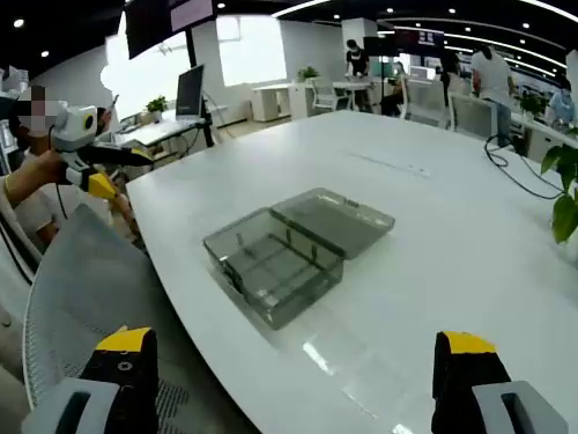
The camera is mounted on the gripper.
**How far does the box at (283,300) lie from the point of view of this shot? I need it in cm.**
It's roughly 22.8 cm from the lens.

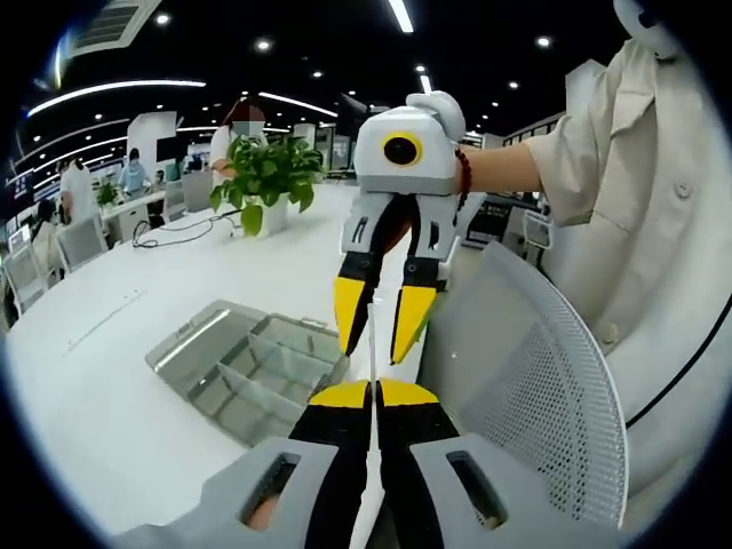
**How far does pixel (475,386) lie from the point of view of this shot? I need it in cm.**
It's roughly 21.4 cm from the lens.

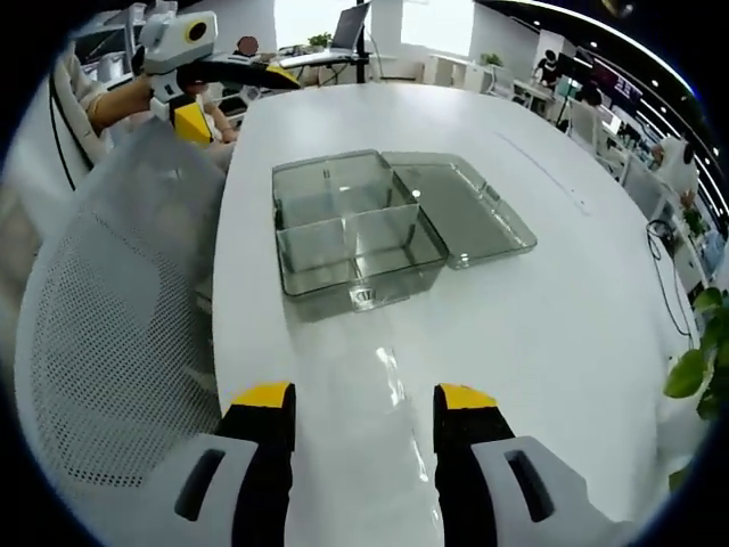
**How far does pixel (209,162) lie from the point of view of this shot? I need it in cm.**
It's roughly 27.3 cm from the lens.

